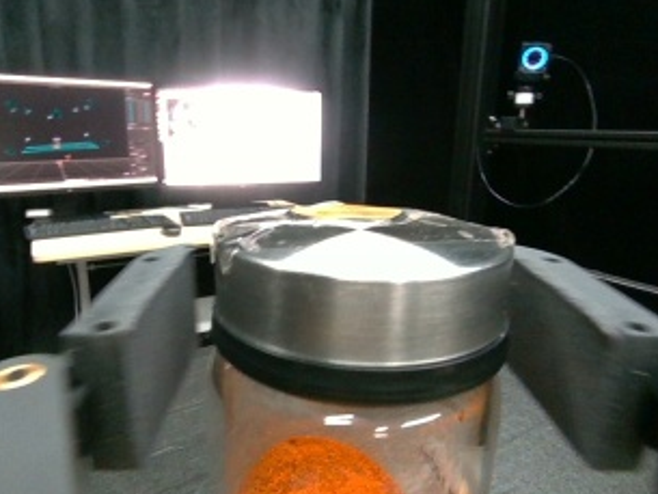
Check whether the point at (419, 57) lies at a greater depth than the point at (128, 341). (Y/N)
=> Y
what's the real distance the jar located at (363, 305) to the point at (42, 115)
=> 1.59 m
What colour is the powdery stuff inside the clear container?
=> It is orange-red.
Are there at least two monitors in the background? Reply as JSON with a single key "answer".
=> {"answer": "yes"}
how much farther is the point at (128, 218) compared to the jar located at (363, 305)
=> 1.37 m
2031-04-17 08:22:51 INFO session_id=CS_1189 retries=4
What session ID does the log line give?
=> CS_1189
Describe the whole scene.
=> A clear jar with a shiny metal lid sits between two dark gripper fingers in the foreground. Behind it is a desk with a keyboard and two lit screens, set against dark curtains. On the right, a device with a glowing blue ring is mounted on a dark frame.
What depth does the camera see the point at (160, 102) at?
=> 1.51 m
